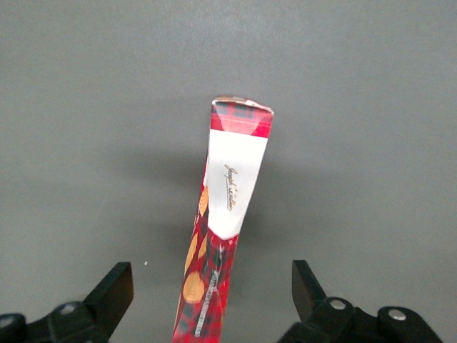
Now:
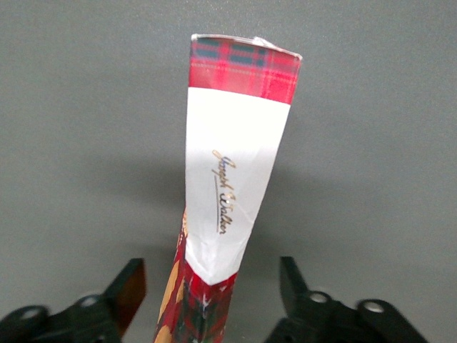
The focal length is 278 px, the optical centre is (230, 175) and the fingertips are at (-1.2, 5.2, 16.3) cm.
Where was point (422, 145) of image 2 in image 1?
[370, 150]
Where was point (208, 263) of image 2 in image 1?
[222, 227]
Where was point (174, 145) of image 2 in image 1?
[190, 145]
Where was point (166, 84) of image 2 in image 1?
[186, 109]
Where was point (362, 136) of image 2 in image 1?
[327, 143]
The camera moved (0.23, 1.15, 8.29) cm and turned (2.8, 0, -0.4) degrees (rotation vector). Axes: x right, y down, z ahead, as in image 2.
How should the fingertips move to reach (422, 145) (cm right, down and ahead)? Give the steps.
Match in image 1: (370, 150)
Lens distortion: small
Without the rotation = (370, 150) rotated by (-2.8, 0, 0.4) degrees = (370, 165)
Parallax in x = 370 - 422 = -52 px
Pixels from centre = 370 - 230 = 140 px
Depth = (focal length * move right - pixels from centre * move ahead) / parallax = (278 * 0.23 - 140 * 8.29) / (-52) = (63.94 - 1160.6) / (-52) = -1096.66 / (-52) = 21.1 cm
Right of the camera ~ 14.7 cm
Down from the camera ~ -2.3 cm
From the fingertips = (right, down, depth) - fingertips = (14.7, -2.3, 21.1) - (-1.2, 5.2, 16.3) = (15.9, -7.5, 4.8) cm
Between the fingers? no
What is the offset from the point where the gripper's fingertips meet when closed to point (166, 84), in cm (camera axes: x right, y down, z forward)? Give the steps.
Match in image 1: (186, 109)
Lens distortion: small
Without the rotation = (186, 109) rotated by (-2.8, 0, 0.4) degrees = (187, 123)
Parallax in y = 123 - 84 = 39 px
Pixels from centre = 123 - 175 = -52 px
Depth = (focal length * move down - pixels from centre * move ahead) / parallax = (278 * 1.15 - (-52) * 8.29) / 39 = (319.7 - (-431.08)) / 39 = 750.78 / 39 = 19.3 cm
Right of the camera = (x - centre x) * depth / focal length = (166 - 230) * 19.3 / 278 = -4.4 cm
Down from the camera = (y - centre y) * depth / focal length = (84 - 175) * 19.3 / 278 = -6.3 cm
From the fingertips = (right, down, depth) - fingertips = (-4.4, -6.3, 19.3) - (-1.2, 5.2, 16.3) = (-3.2, -11.5, 3.0) cm
Between the fingers? no
